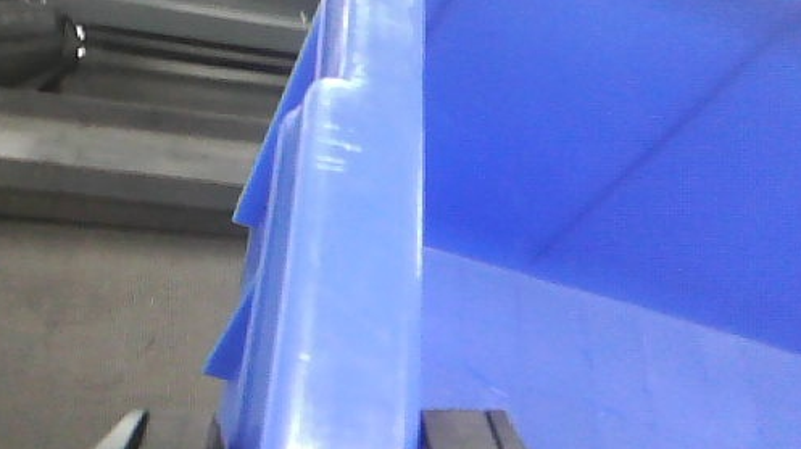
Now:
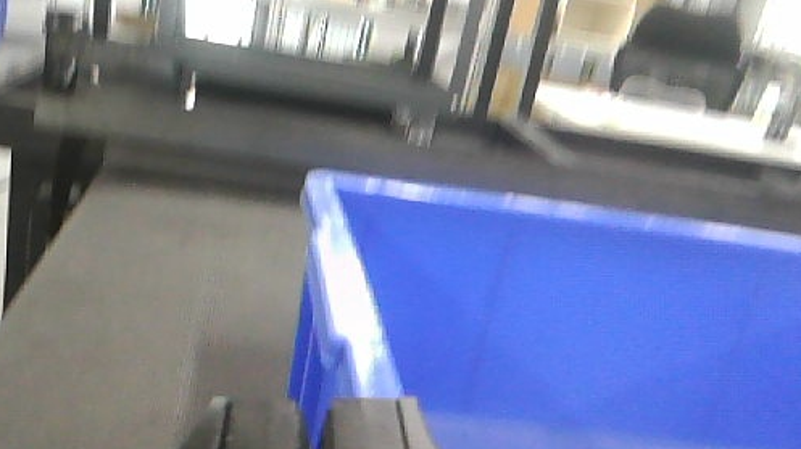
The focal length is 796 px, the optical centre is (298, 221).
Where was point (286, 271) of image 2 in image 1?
[168, 365]
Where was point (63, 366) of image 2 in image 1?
out of view
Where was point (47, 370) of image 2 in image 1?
out of view
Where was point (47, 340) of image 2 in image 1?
out of view
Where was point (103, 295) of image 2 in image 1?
out of view
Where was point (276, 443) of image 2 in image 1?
on the gripper
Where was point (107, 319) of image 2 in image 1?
out of view
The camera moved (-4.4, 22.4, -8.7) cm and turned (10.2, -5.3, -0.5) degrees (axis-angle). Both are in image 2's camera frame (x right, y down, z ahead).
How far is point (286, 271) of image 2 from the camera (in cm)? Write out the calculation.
Match in image 1: (168, 365)
Lens distortion: small
Corrected for the turn = (168, 365) rotated by (-10.2, 5.3, 0.5) degrees = (236, 515)
Shift in y = 515 - 271 = 244 px
Pixels from centre = 515 - 221 = 294 px
Depth = (focal length * move down - pixels from centre * move ahead) / shift = (796 * 22.4 - 294 * (-8.7)) / 244 = (17830.4 - (-2557.8)) / 244 = 20388.2 / 244 = 83.6 cm
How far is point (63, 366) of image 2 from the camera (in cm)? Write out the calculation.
Match in image 1: out of view, so can't triangulate
Depth by eye: about 61.2 cm
